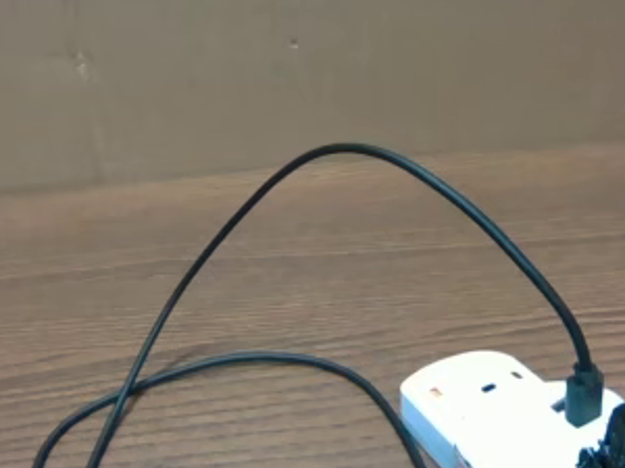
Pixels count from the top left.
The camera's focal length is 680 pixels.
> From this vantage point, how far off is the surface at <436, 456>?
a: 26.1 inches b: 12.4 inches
b
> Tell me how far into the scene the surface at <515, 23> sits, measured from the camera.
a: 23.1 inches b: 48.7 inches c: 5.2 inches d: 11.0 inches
a
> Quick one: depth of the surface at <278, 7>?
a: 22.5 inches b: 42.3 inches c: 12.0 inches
a
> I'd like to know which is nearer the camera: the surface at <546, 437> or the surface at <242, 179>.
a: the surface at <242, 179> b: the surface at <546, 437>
b
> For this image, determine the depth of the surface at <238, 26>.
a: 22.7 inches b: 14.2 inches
a
